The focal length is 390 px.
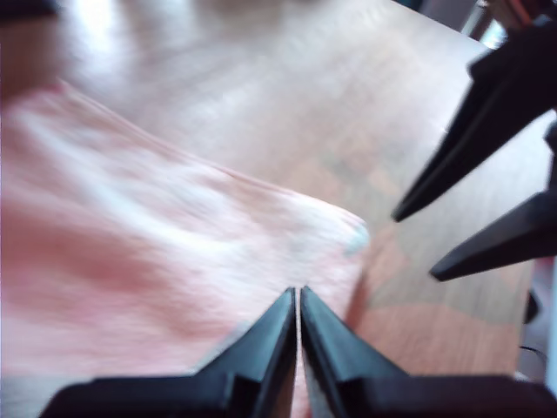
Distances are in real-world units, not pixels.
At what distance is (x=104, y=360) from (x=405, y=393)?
0.482ft

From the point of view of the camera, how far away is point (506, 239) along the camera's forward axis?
15.6 cm

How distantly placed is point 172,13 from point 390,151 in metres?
0.27

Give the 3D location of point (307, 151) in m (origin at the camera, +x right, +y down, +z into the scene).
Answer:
(0.018, -0.047, 0.300)

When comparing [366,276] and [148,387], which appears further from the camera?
[366,276]

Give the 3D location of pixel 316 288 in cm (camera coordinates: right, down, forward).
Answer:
(1.7, 4.0, 21.2)

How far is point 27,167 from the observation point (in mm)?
223

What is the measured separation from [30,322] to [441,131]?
352 millimetres

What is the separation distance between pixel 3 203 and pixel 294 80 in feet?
0.85

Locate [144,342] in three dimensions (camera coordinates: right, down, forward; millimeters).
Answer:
(-61, 56, 173)

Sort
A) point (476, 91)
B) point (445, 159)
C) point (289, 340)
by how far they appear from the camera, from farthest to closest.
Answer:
point (476, 91)
point (445, 159)
point (289, 340)

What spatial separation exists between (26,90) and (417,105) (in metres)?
0.34

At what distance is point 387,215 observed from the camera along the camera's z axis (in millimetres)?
273

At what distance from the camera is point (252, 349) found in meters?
0.09

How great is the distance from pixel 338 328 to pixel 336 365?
17 mm

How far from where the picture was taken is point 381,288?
0.746ft

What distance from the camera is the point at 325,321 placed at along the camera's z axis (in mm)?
104

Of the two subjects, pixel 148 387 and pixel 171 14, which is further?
pixel 171 14

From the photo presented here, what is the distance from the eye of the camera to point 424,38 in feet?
1.77

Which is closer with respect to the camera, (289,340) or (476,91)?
(289,340)

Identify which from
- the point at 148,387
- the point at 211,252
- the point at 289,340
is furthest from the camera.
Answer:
the point at 211,252

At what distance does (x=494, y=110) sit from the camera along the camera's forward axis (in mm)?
147

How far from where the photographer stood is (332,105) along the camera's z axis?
1.170 feet
